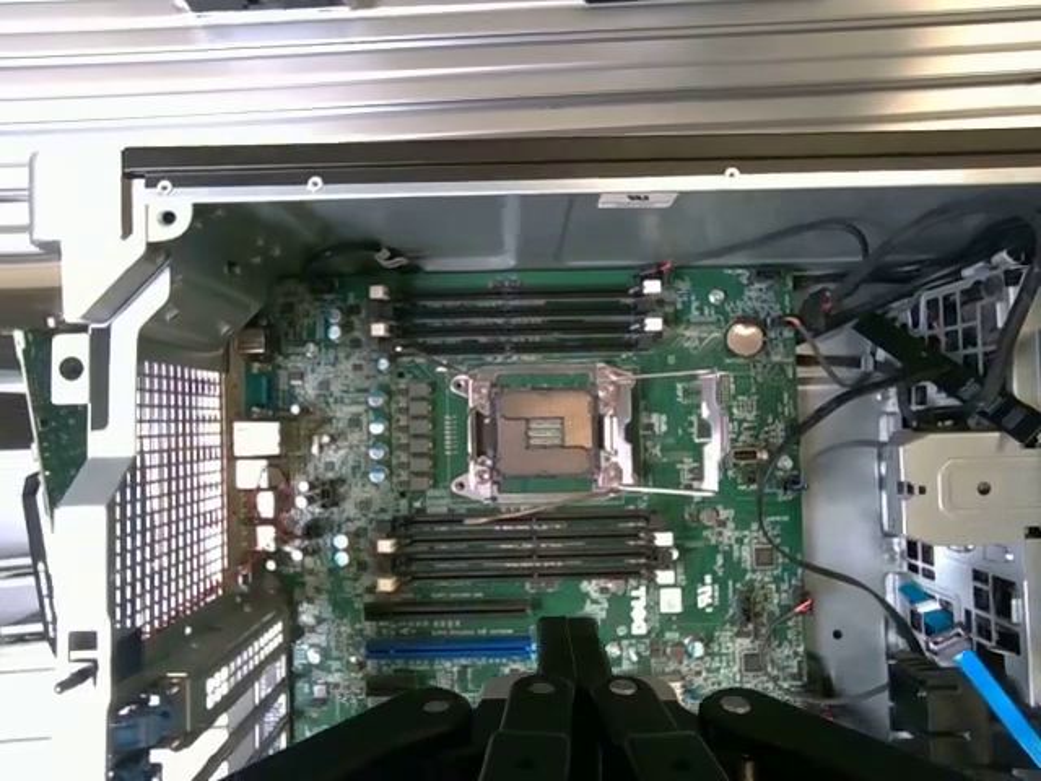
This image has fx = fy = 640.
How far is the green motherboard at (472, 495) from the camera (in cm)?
35.2
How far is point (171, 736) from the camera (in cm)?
24.1
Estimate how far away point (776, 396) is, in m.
0.356
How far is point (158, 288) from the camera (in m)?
0.223
